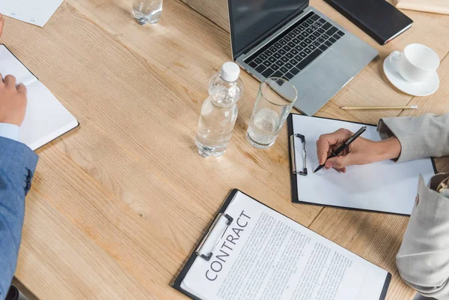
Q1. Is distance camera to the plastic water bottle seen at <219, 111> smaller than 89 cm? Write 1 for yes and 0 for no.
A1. 0

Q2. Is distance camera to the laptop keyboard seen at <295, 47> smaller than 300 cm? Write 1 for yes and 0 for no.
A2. 1

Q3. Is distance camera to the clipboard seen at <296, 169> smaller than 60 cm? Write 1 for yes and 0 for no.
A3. 0

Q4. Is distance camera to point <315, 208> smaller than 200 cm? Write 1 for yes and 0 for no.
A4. 1

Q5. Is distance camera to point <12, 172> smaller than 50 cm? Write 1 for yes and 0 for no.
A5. 0

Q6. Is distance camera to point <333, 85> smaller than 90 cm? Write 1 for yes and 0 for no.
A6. 0

